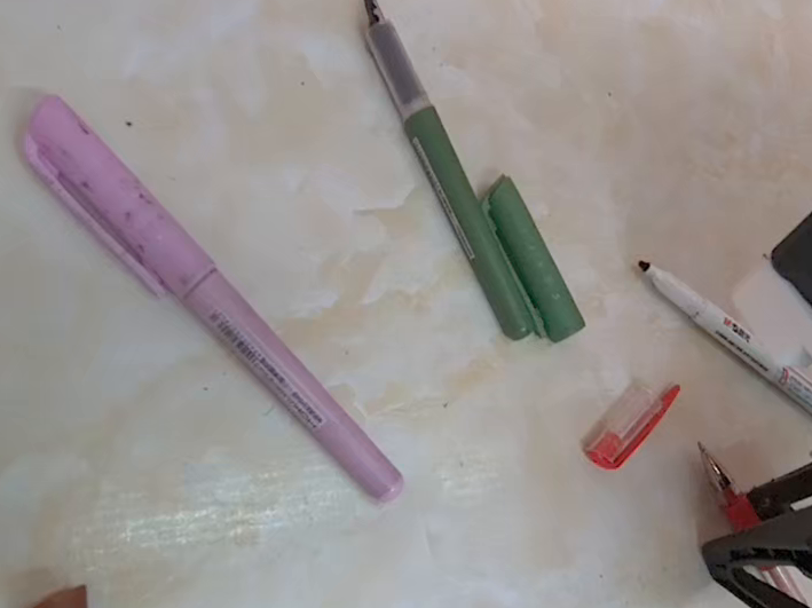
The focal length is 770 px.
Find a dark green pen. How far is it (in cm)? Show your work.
Location: (425, 131)
Endpoints: (364, 5), (525, 335)
Apparent span = √((525 − 364)² + (335 − 5)²) = 367 px
True span ≈ 11.8 cm
Distance = focal length × true span / apparent span = 770 × 11.8 / 367 = 24.8 cm
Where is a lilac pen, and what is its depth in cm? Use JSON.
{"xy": [81, 168], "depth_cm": 20.1}
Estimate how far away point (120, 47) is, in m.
0.22
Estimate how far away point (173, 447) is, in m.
0.21
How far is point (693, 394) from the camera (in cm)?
30.9
